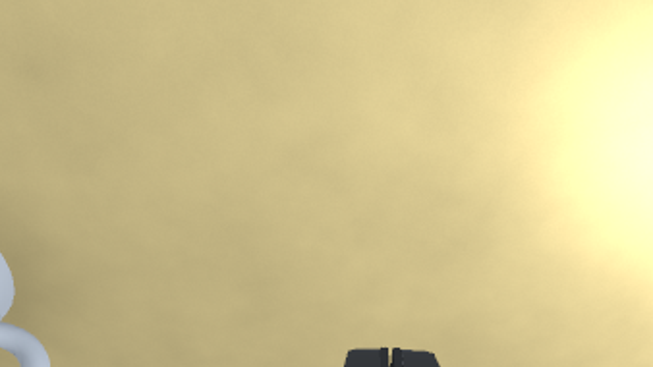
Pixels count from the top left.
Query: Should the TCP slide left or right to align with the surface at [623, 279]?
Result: Right for the surface at [623, 279].
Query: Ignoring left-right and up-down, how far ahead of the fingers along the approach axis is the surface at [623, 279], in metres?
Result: Something like 0.087 m.
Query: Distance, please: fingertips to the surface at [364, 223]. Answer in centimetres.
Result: The gap is 8.4 cm.
